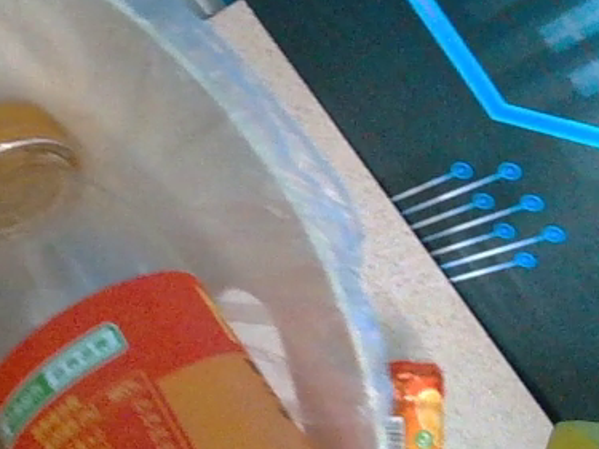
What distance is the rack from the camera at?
I don't see a rack.
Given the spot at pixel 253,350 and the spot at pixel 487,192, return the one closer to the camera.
The spot at pixel 253,350 is nearer the lens.
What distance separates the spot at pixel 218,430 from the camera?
About 4.6 in.
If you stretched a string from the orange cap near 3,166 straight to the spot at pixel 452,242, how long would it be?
~21.7 in
